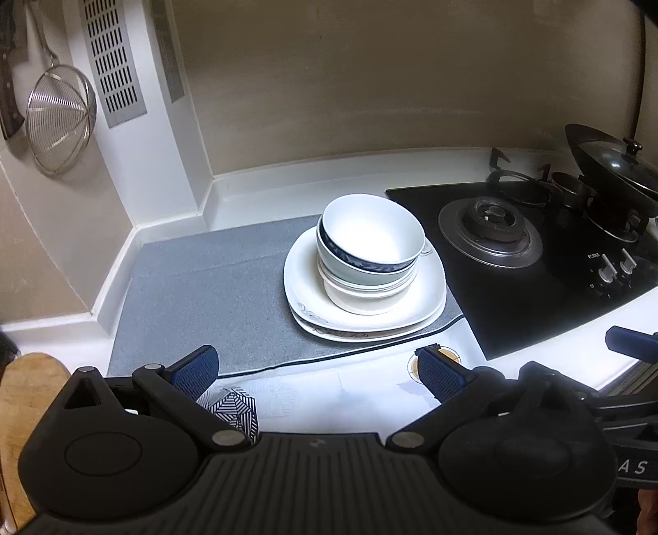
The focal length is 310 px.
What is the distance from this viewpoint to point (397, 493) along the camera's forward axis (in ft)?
0.140

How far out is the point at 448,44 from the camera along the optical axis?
0.471 m

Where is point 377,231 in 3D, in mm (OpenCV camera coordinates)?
(62, -45, 325)

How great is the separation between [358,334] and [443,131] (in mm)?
548

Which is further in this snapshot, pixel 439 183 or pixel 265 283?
pixel 439 183

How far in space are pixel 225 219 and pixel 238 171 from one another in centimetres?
12.4

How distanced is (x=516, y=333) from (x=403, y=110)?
505 mm

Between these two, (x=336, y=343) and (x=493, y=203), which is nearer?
(x=336, y=343)

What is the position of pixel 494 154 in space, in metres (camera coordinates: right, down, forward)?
(0.437, -0.297, 0.633)

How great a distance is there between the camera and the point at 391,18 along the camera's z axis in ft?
1.419

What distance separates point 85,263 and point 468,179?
0.783 metres

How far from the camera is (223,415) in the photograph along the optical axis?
0.965 ft

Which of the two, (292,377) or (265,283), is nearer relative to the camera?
(292,377)

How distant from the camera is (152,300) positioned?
42.5 cm

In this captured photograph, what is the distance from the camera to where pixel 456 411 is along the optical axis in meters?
0.069

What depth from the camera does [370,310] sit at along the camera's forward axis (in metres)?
0.332

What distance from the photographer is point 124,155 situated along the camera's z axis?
42.1 cm

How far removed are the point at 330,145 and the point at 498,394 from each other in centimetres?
63.3

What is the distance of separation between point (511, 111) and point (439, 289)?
1.933 feet

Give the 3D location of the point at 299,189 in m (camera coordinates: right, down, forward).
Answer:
(-0.047, -0.182, 0.651)

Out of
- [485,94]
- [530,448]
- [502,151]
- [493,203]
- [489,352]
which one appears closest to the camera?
[530,448]

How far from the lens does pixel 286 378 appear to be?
328 mm

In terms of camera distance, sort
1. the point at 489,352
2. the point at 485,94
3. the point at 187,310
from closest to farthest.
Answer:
the point at 489,352
the point at 187,310
the point at 485,94
